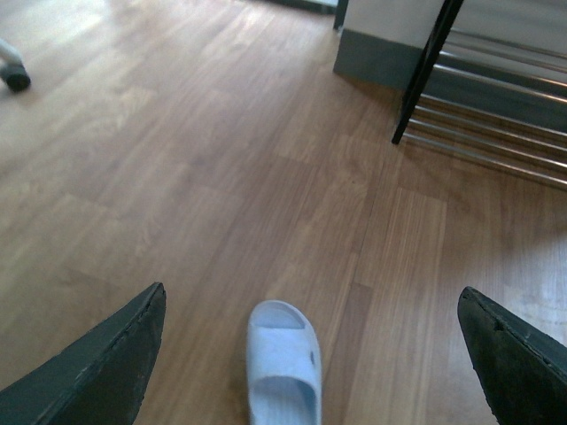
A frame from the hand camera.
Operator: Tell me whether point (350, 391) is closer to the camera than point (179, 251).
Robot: yes
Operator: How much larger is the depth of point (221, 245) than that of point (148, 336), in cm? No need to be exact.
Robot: roughly 55 cm
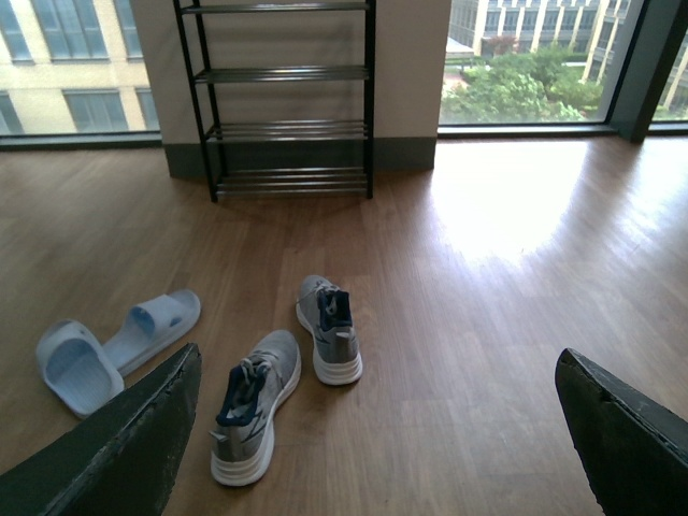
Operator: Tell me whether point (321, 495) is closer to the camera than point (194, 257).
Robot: yes
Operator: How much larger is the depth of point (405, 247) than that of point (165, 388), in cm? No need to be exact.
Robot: roughly 102 cm
